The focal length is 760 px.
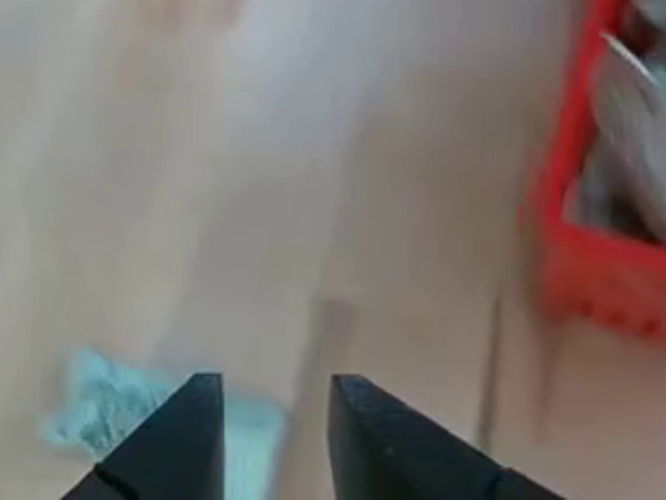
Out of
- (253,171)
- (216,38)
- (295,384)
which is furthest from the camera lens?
(216,38)

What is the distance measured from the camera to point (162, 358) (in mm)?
186

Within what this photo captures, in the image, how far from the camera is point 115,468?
0.072 m

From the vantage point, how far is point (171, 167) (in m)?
0.211

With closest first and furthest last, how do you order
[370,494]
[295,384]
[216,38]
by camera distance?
[370,494], [295,384], [216,38]

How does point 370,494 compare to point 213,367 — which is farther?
point 213,367

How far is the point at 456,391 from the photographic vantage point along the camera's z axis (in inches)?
7.36

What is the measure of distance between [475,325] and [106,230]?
3.92 inches

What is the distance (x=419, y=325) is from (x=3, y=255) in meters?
0.112

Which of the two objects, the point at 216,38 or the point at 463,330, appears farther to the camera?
the point at 216,38

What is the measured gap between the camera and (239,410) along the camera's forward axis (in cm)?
17.9

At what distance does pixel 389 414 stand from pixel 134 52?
173 mm

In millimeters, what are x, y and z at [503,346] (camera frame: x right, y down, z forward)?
(41, 24, 193)

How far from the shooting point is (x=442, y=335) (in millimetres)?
193

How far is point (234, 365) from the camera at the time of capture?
187 millimetres

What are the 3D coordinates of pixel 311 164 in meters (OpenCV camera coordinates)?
(-0.007, -0.023, 0.214)

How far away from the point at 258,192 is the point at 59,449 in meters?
0.085

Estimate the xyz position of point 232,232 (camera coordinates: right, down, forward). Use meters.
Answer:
(-0.027, -0.005, 0.203)

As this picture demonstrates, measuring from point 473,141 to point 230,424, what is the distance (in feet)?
0.338

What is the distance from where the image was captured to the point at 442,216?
0.208 metres

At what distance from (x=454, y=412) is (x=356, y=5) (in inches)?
5.02

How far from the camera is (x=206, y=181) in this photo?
0.210 meters
